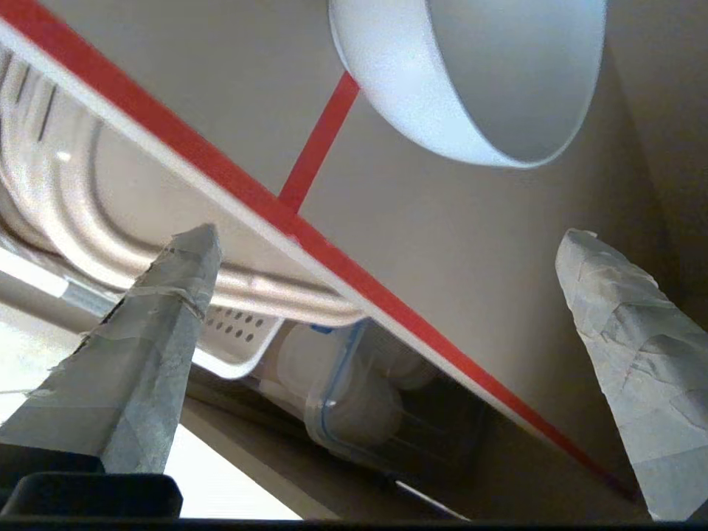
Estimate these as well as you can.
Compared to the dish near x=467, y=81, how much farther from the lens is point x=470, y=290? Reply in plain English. Point x=470, y=290 sits 8.0 cm further back.
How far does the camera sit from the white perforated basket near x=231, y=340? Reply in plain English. Around 44.1 cm.
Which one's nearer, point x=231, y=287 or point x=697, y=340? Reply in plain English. Point x=697, y=340, it seems.
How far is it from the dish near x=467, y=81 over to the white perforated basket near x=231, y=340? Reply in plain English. Roughly 33.8 cm in a straight line.
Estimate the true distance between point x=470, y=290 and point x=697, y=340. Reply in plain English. Estimated: 16.7 cm.
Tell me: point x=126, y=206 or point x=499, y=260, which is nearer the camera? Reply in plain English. Point x=126, y=206.
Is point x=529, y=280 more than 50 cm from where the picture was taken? no
